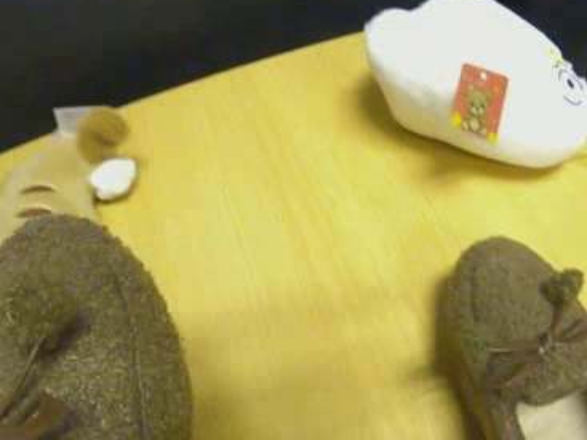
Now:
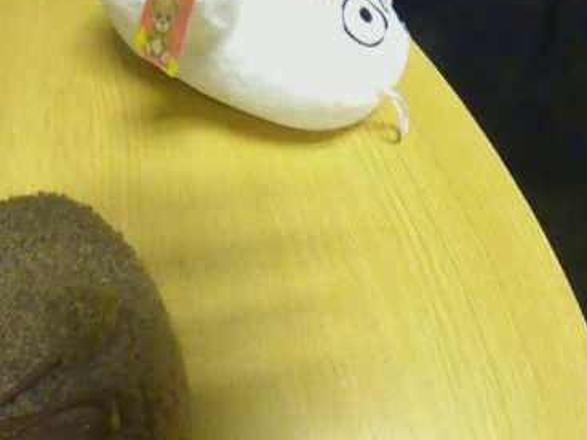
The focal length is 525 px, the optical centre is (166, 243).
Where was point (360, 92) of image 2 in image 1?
[574, 137]
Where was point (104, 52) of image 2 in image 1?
[373, 123]
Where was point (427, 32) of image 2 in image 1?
hidden
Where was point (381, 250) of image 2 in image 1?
out of view
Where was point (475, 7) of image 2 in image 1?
[579, 36]
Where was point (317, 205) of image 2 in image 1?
[565, 218]
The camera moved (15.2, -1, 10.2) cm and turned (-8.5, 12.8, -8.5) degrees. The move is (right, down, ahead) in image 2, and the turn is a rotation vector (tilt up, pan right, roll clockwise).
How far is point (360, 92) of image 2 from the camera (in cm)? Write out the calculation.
Same point in image 1: (574, 137)
Lens distortion: too large to triangulate
Depth ≈ 24.8 cm
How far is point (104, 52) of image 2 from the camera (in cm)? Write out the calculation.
Same point in image 1: (373, 123)
Lens distortion: too large to triangulate
Depth ≈ 36.1 cm
